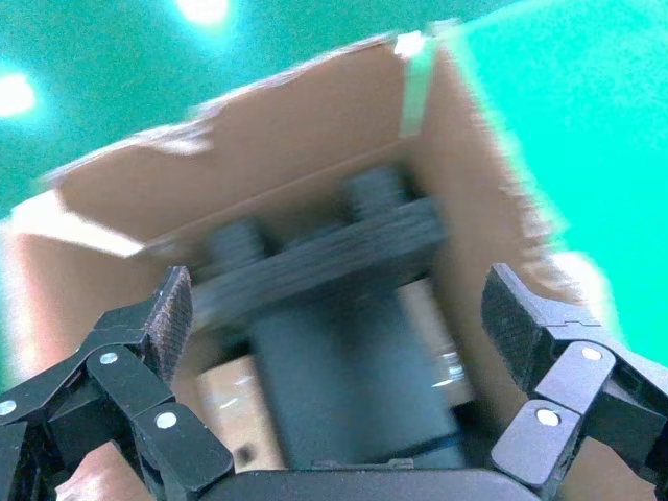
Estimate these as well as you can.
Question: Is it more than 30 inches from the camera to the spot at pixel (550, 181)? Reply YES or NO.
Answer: NO

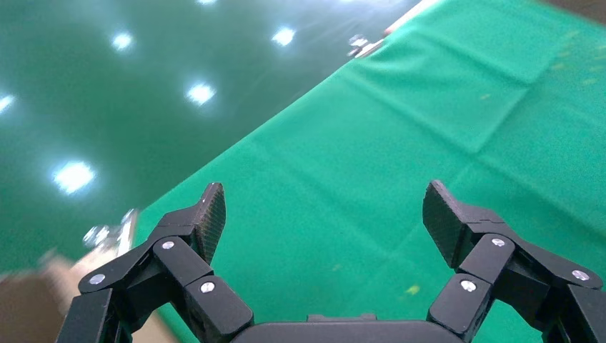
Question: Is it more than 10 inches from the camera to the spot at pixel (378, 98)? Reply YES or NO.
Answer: YES

